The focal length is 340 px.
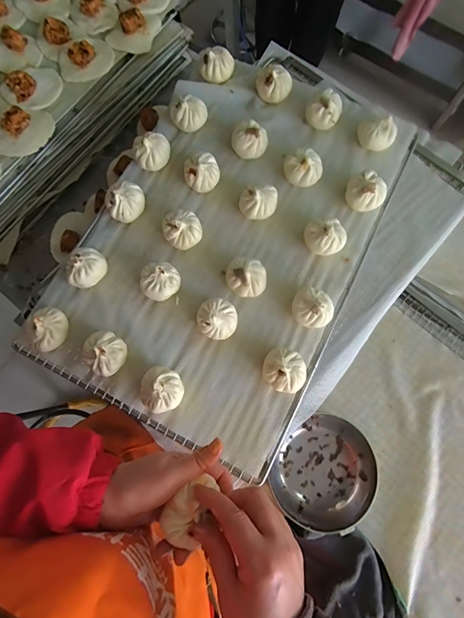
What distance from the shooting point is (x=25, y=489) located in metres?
0.265

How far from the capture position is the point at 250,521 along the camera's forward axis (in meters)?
0.274

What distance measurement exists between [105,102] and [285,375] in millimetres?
613

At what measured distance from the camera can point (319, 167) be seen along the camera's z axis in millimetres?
495

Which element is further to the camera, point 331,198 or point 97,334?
point 331,198

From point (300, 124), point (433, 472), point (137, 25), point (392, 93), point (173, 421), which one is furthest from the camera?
point (392, 93)

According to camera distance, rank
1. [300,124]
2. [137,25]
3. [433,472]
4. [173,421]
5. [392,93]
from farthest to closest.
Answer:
[392,93] > [137,25] > [300,124] > [433,472] > [173,421]

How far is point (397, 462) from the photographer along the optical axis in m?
0.506

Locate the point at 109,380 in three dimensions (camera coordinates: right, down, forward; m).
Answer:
(-0.167, 0.098, 0.459)

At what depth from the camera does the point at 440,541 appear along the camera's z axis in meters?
0.483

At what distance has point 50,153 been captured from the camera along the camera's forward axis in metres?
0.622

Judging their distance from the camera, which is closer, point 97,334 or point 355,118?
point 97,334

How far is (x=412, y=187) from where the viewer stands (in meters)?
0.530

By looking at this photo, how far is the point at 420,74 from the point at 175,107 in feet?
4.989

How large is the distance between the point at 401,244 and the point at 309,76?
1.114 feet

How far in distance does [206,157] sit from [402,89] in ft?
5.101

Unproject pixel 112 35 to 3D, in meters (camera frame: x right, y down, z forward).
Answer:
(-0.227, -0.522, 0.641)

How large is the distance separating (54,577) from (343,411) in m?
0.422

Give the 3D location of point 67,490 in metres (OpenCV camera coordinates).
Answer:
(-0.133, 0.147, 0.272)

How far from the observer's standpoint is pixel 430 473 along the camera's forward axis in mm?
497

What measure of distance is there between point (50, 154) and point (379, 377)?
2.299 ft

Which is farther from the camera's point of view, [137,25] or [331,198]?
[137,25]

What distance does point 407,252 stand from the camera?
1.653 ft
